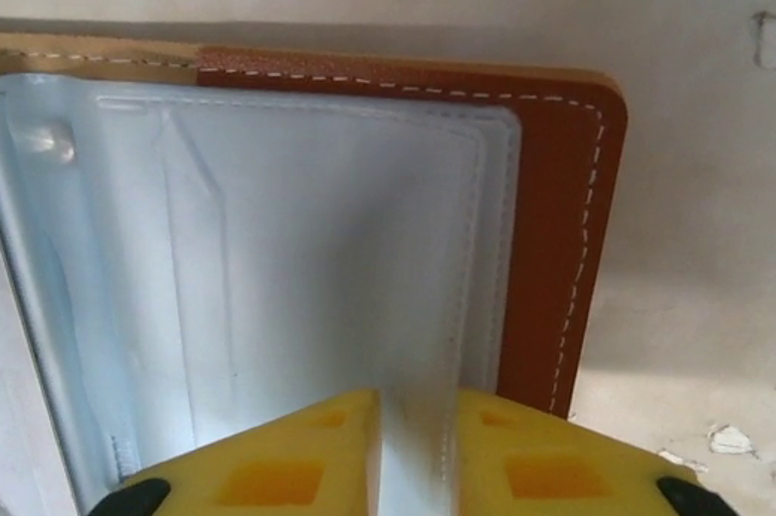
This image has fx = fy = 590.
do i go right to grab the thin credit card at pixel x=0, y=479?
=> nope
